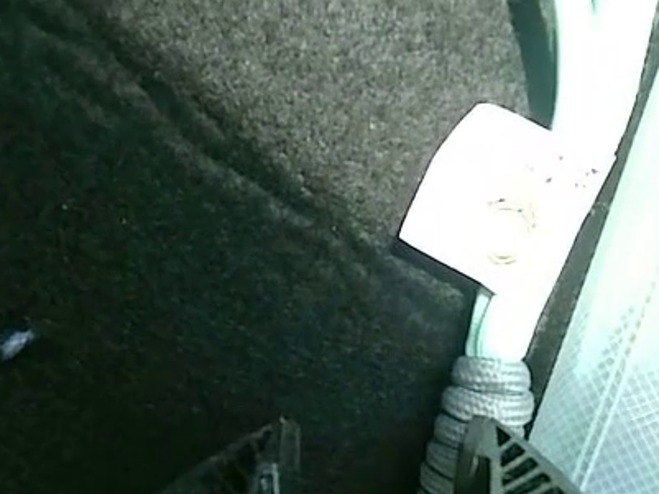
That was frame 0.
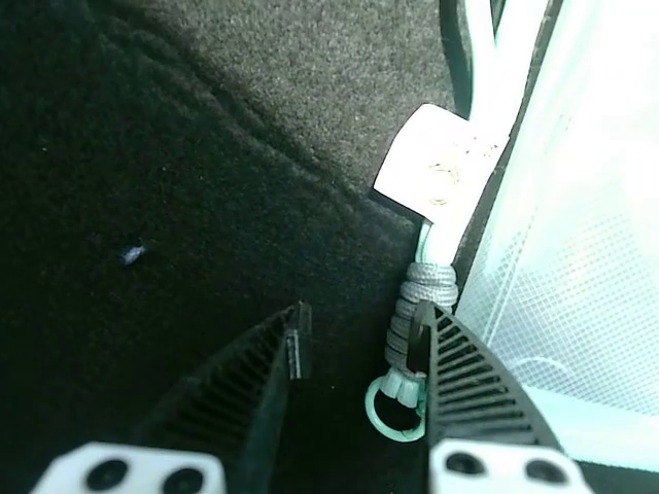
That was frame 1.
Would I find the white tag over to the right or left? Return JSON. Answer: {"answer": "right"}
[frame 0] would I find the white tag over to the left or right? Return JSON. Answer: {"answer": "right"}
